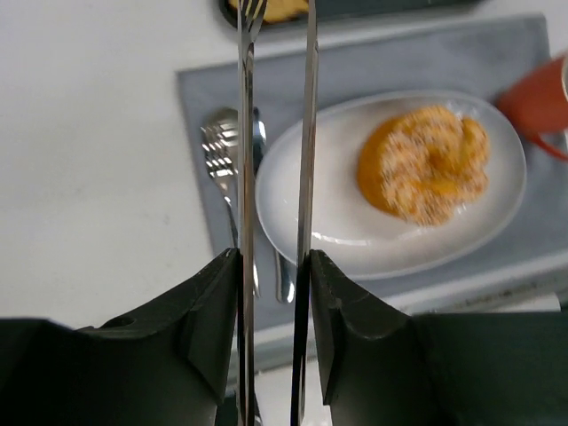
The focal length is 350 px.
- end effector tip to the white plate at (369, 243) distance: 0.271 m
